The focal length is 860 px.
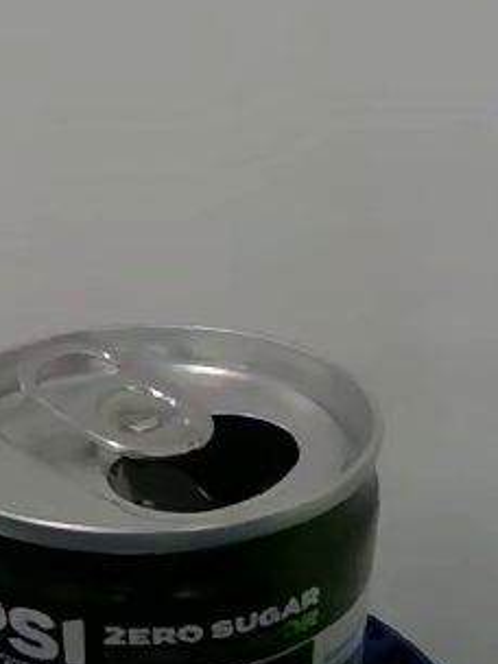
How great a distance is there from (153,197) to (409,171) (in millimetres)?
66

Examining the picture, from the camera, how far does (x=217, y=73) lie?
0.648 feet

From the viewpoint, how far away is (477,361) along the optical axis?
0.633 ft

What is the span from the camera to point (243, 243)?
0.21 meters

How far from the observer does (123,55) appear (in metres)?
0.21

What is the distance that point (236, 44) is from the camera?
0.632 feet

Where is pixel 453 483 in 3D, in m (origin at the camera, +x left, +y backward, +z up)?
(-0.047, -0.205, -0.035)

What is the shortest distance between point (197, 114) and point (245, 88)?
14mm

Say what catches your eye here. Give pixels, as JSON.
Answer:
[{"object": "upright aluminum can", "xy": [145, 623]}]

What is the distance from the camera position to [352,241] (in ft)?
0.65

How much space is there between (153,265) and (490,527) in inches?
4.11

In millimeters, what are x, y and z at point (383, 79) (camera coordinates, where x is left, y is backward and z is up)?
(-27, -181, 51)

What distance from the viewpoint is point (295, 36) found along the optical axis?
0.19 meters

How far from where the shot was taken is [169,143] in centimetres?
21.0

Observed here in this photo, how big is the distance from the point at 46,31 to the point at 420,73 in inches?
3.80
